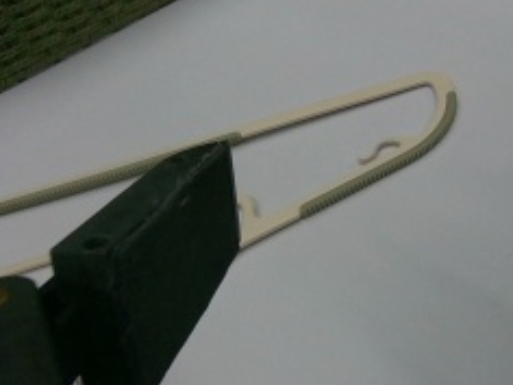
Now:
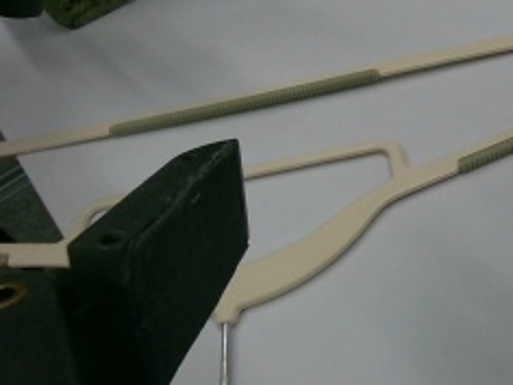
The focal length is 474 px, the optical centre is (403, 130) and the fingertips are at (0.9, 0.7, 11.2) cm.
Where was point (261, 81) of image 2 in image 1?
[133, 152]
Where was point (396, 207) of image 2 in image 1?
[244, 255]
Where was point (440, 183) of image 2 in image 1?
[284, 229]
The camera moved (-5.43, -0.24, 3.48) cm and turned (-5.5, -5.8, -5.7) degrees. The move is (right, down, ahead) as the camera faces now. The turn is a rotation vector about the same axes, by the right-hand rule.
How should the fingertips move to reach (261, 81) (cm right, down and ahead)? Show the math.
Match in image 1: (133, 152)
Lens distortion: small
Corrected for the turn = (133, 152) rotated by (5.5, 5.8, 5.7) degrees = (194, 83)
Parallax in x = 194 − 261 = -67 px
Pixels from centre = 194 − 403 = -209 px
Depth = (focal length × move right − pixels from centre × move ahead) ÷ parallax = (474 × (-5.43) − (-209) × 3.48) ÷ (-67) = (-2573.82 − (-727.32)) ÷ (-67) = -1846.5 ÷ (-67) = 27.6 cm
Right of the camera = (x − centre x) × depth ÷ focal length = (261 − 403) × 27.6 ÷ 474 = -8.3 cm
Down from the camera = (y − centre y) × depth ÷ focal length = (81 − 130) × 27.6 ÷ 474 = -2.9 cm
Offset = (right, down, depth) − fingertips = (-8.3, -2.9, 27.6) − (0.9, 0.7, 11.2) = (-9.2, -3.6, 16.4) cm
Between the fingers? no
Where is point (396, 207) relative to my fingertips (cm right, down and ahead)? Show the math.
Match in image 1: (244, 255)
Lens distortion: small
Corrected for the turn = (244, 255) rotated by (5.5, 5.8, 5.7) degrees = (289, 191)
Parallax in x = 289 − 396 = -107 px
Pixels from centre = 289 − 403 = -114 px
Depth = (focal length × move right − pixels from centre × move ahead) ÷ parallax = (474 × (-5.43) − (-114) × 3.48) ÷ (-107) = (-2573.82 − (-396.72)) ÷ (-107) = -2177.1 ÷ (-107) = 20.3 cm
Right of the camera = (x − centre x) × depth ÷ focal length = (396 − 403) × 20.3 ÷ 474 = -0.3 cm
Down from the camera = (y − centre y) × depth ÷ focal length = (207 − 130) × 20.3 ÷ 474 = 3.3 cm
Offset = (right, down, depth) − fingertips = (-0.3, 3.3, 20.3) − (0.9, 0.7, 11.2) = (-1.2, 2.6, 9.1) cm
Between the fingers? no
